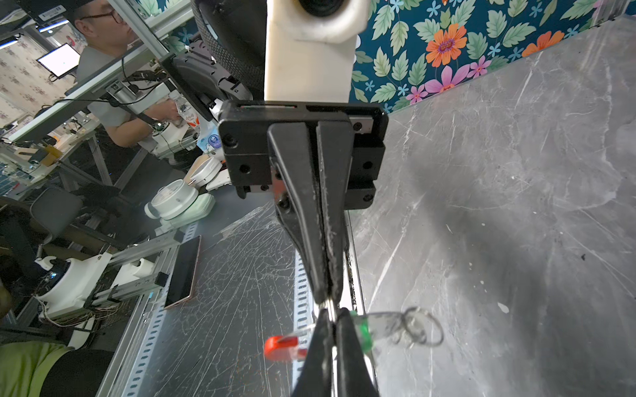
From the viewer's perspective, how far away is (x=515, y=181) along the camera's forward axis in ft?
1.274

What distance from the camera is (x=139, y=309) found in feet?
1.822

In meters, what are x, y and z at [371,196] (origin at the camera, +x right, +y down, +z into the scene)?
(0.029, 0.003, 0.167)

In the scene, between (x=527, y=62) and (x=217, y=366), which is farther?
(x=527, y=62)

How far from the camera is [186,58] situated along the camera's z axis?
31.0 cm

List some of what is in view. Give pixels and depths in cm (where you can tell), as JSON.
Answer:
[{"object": "green tag", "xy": [364, 330]}, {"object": "phone", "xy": [184, 271], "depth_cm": 55.5}]

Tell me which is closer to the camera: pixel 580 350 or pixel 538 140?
pixel 580 350

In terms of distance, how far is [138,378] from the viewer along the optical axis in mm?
443

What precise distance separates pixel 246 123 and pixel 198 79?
24.8 centimetres

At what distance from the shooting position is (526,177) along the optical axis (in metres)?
0.387

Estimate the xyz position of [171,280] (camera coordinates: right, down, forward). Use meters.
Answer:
(-0.402, 0.206, 0.553)

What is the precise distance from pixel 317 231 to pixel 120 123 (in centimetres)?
133.0

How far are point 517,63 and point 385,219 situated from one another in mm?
508

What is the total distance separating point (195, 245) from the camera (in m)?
0.597

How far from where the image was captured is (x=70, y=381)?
552 mm

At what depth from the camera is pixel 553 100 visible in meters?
0.454

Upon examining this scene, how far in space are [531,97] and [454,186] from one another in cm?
26.9

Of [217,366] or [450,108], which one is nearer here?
[217,366]
